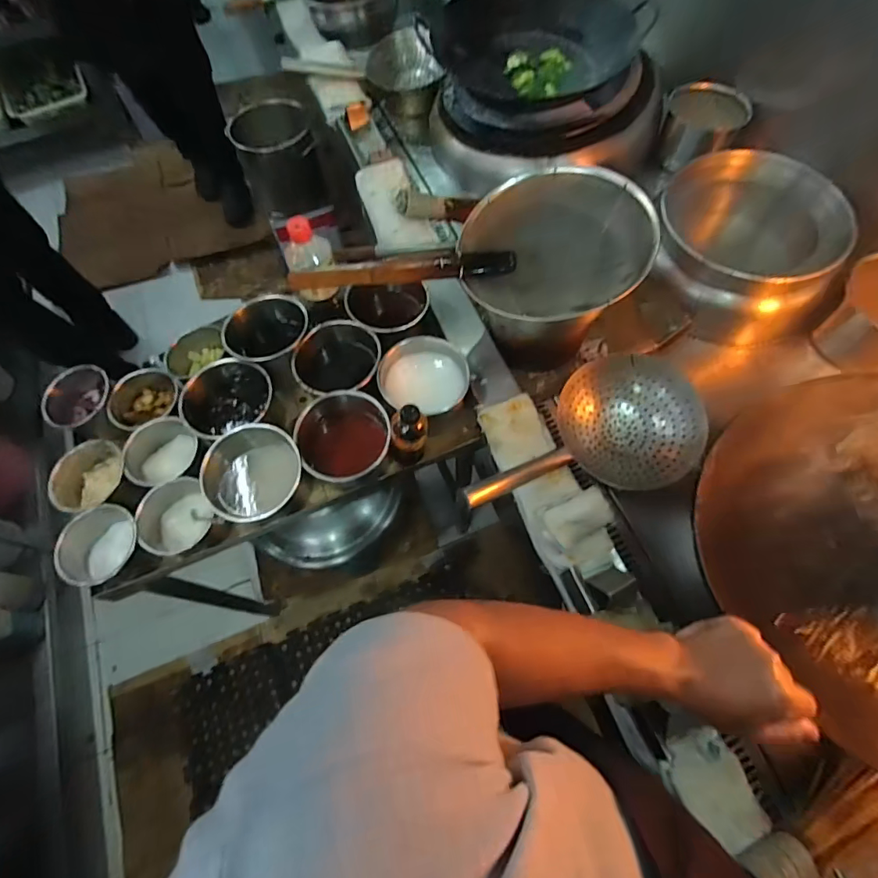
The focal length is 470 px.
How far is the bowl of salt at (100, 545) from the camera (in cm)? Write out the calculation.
Endpoints: (94, 507), (94, 586)
Actual span ≈ 12.6 cm
Span in the image = 586 - 507 = 79 px
Distance from the camera = focal length * actual span / span in the image = 470 * 12.6 / 79 = 75.0 cm
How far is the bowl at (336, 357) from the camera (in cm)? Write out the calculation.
Endpoints: (291, 357), (381, 357)
Actual span ≈ 16.2 cm
Span in the image = 381 - 291 = 90 px
Distance from the camera = focal length * actual span / span in the image = 470 * 16.2 / 90 = 84.6 cm
